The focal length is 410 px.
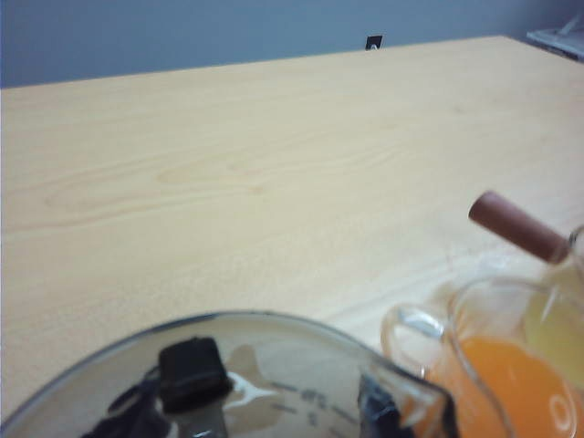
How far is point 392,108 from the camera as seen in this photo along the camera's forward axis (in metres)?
0.414

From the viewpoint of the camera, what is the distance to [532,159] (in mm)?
355

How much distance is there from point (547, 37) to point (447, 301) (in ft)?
8.918

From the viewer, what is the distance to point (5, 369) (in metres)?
0.163

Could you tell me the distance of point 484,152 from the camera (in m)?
0.355

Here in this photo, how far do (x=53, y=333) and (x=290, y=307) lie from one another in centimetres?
10.4

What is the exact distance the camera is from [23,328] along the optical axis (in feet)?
0.587

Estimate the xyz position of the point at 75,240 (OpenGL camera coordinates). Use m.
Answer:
(-0.121, -0.011, -0.224)

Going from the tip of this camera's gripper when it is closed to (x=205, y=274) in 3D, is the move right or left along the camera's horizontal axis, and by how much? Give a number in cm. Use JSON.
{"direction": "left", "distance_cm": 3.9}

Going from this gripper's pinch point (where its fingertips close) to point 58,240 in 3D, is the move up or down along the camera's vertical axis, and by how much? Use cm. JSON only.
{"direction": "up", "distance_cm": 2.7}

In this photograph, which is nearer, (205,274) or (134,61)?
(205,274)

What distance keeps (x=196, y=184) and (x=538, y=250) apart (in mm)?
202

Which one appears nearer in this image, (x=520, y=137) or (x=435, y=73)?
(x=520, y=137)

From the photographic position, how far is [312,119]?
0.374m

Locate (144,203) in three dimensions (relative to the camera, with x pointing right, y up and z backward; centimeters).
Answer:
(-9.5, 1.0, -25.4)

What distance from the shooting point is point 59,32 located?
1.232 metres

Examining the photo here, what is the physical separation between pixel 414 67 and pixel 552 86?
0.173 metres

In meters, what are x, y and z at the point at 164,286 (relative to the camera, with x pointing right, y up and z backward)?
(-0.067, -0.033, -0.205)

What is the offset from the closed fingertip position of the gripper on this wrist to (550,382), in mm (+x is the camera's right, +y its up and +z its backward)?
(89, -14, -37)

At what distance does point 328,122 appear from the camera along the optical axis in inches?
14.64

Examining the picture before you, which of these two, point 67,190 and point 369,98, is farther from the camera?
point 369,98

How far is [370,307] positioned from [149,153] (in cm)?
19.5

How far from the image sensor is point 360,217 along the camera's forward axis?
266 millimetres

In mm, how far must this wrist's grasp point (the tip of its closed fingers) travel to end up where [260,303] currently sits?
108

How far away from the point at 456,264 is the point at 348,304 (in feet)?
0.249

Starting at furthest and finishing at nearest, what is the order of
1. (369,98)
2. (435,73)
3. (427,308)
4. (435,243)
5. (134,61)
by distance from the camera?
(134,61)
(435,73)
(369,98)
(435,243)
(427,308)

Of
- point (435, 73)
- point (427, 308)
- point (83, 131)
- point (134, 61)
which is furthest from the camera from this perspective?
point (134, 61)
